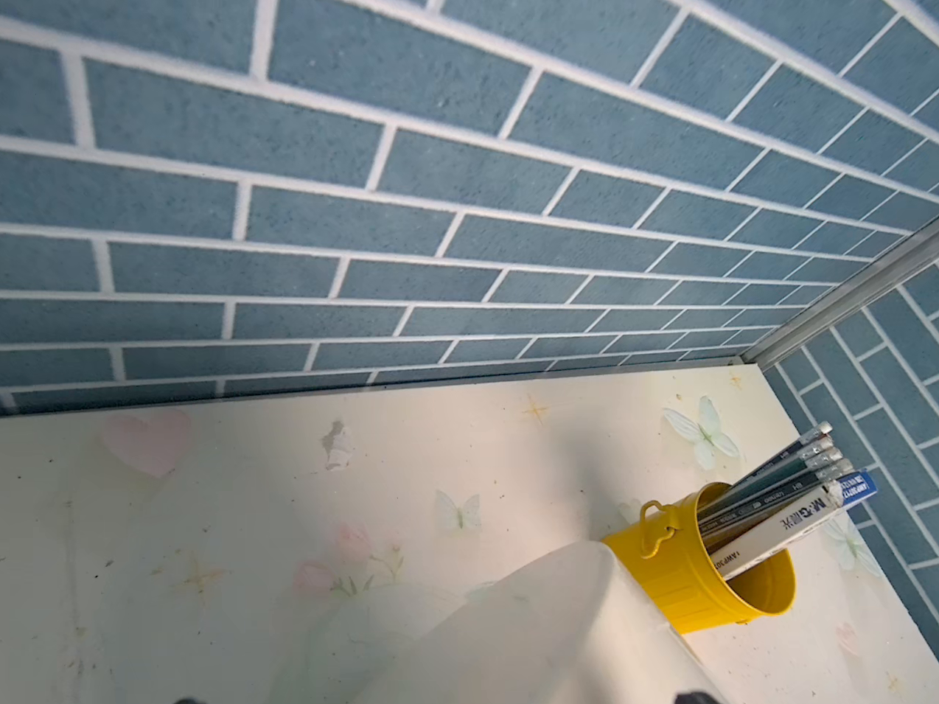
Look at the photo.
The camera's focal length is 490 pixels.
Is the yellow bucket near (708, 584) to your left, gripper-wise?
nope
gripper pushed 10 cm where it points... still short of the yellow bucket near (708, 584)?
yep
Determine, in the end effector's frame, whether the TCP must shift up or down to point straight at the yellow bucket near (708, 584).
down
